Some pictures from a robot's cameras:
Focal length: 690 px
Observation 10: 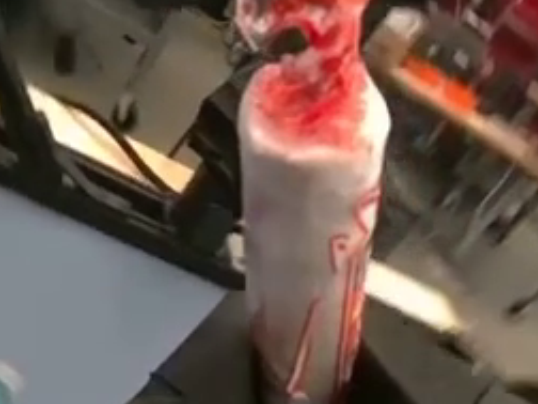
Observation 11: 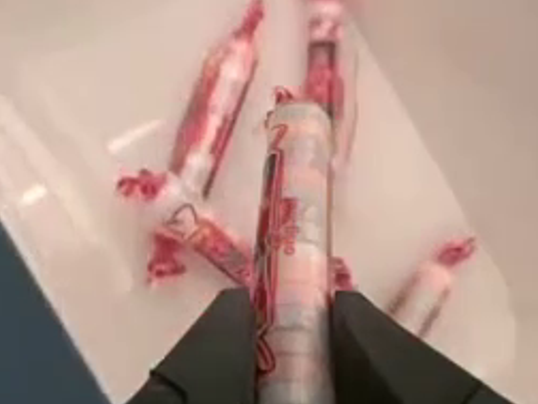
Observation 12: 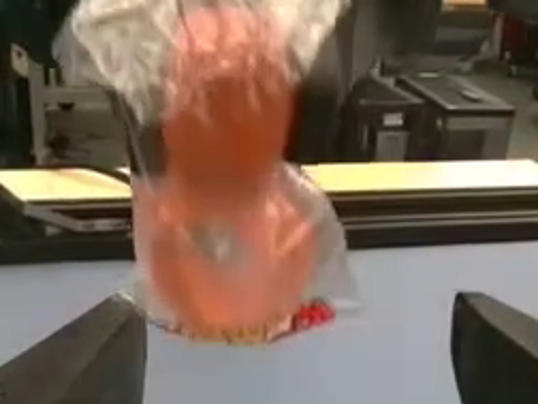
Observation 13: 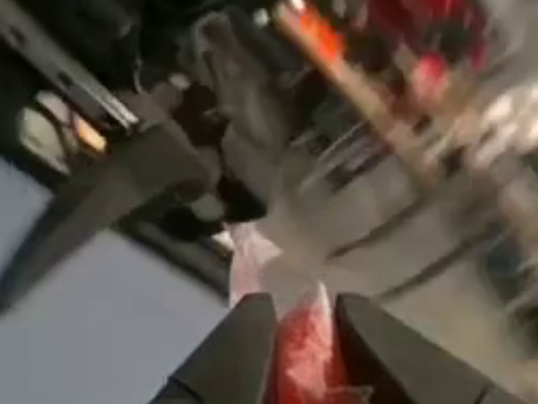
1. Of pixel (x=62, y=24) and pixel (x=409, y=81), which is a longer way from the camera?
pixel (x=409, y=81)
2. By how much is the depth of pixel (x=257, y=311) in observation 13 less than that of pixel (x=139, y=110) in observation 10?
2.59m
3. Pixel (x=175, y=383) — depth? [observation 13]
0.07m
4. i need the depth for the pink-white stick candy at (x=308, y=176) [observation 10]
0.06m
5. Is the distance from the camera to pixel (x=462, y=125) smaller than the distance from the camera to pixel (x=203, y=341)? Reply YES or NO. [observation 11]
NO
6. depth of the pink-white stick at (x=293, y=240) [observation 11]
0.11m
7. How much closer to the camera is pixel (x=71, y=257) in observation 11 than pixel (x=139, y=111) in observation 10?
2.47m
